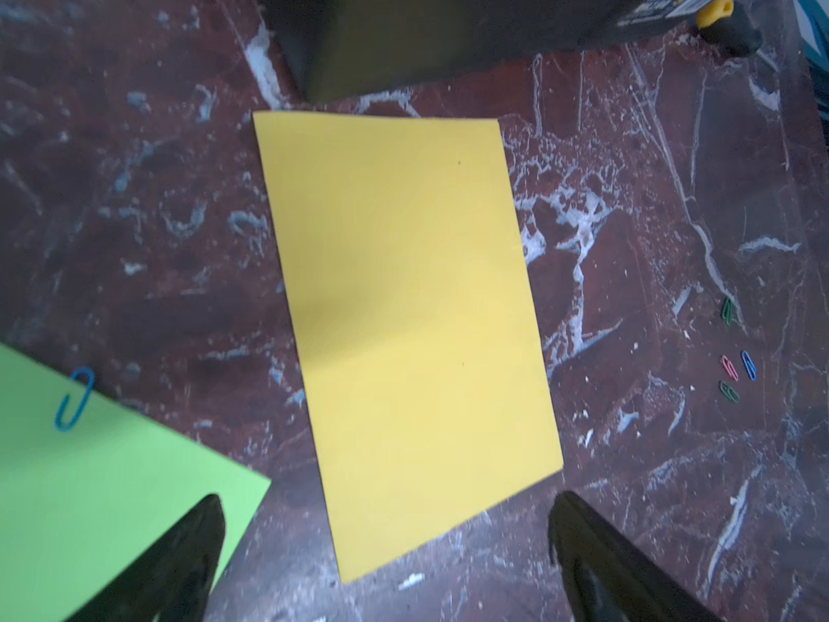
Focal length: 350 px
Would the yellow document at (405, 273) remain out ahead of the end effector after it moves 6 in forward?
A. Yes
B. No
B

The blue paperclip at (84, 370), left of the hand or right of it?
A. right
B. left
B

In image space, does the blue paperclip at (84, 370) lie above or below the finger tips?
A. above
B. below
A

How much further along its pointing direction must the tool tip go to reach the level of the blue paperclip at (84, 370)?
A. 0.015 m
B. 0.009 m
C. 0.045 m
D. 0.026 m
C

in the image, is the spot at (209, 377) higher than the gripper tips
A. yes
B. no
A

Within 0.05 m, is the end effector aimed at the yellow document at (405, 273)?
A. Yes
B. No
A

